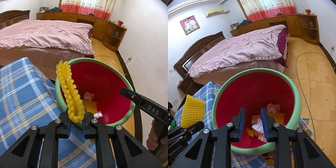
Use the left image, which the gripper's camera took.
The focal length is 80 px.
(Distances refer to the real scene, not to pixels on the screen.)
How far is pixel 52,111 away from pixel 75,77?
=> Roughly 6.7 inches
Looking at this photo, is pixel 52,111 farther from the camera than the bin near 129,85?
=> No
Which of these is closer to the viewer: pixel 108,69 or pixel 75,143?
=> Pixel 75,143
